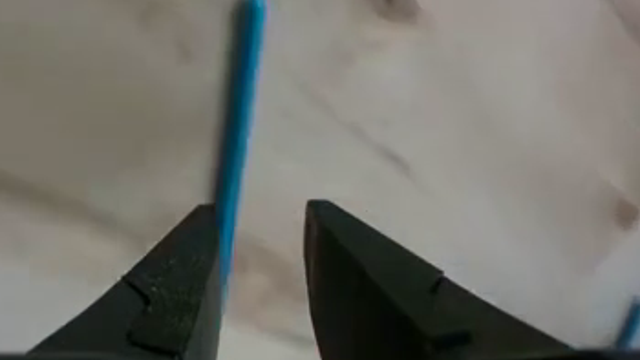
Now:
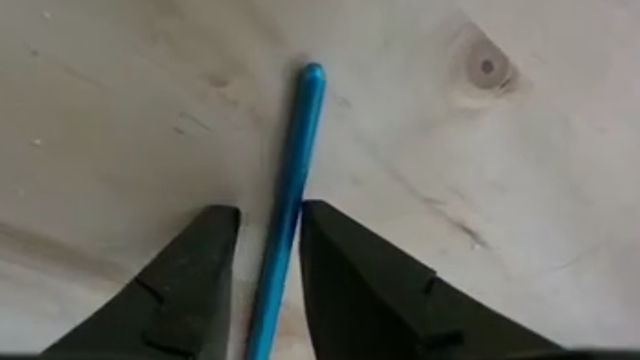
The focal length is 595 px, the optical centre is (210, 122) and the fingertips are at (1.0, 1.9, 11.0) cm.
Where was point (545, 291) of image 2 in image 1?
[468, 212]
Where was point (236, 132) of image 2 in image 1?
[180, 67]
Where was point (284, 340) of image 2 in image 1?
[239, 272]
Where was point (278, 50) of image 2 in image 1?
out of view
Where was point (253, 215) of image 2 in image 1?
[201, 143]
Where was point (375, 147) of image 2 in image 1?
[301, 77]
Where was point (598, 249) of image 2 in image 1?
[512, 173]
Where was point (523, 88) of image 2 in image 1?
[424, 20]
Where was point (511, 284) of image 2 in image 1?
[436, 206]
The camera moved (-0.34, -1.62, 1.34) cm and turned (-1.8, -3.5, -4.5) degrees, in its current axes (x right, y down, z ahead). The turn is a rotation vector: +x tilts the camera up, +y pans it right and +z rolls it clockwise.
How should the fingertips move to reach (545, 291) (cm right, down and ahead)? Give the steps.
In image 1: (468, 212)
Lens distortion: small
With the camera's turn undone = (468, 212) rotated by (1.8, 3.5, 4.5) degrees = (504, 217)
Parallax in y = 217 − 291 = -74 px
Pixels from centre = 217 − 122 = 95 px
Depth = (focal length × move down − pixels from centre × move ahead) / parallax = (595 × (-1.62) − 95 × 1.34) / (-74) = (-963.9 − 127.3) / (-74) = -1091.2 / (-74) = 14.7 cm
Right of the camera = (x − centre x) × depth / focal length = (545 − 210) × 14.7 / 595 = 8.3 cm
Down from the camera = (y − centre y) × depth / focal length = (291 − 122) × 14.7 / 595 = 4.2 cm
From the fingertips = (right, down, depth) − fingertips = (8.3, 4.2, 14.7) − (1.0, 1.9, 11.0) = (7.3, 2.3, 3.7) cm
Would closing now pinch that exact spot? no
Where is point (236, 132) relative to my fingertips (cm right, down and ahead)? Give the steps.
In image 1: (180, 67)
Lens distortion: small
With the camera's turn undone = (180, 67) rotated by (1.8, 3.5, 4.5) degrees = (221, 47)
Parallax in y = 47 − 132 = -85 px
Pixels from centre = 47 − 122 = -75 px
Depth = (focal length × move down − pixels from centre × move ahead) / parallax = (595 × (-1.62) − (-75) × 1.34) / (-85) = (-963.9 − (-100.5)) / (-85) = -863.4 / (-85) = 10.2 cm
Right of the camera = (x − centre x) × depth / focal length = (236 − 210) × 10.2 / 595 = 0.4 cm
Down from the camera = (y − centre y) × depth / focal length = (132 − 122) × 10.2 / 595 = 0.2 cm
From the fingertips = (right, down, depth) − fingertips = (0.4, 0.2, 10.2) − (1.0, 1.9, 11.0) = (-0.6, -1.7, -0.8) cm
Would closing now pinch that exact spot? no
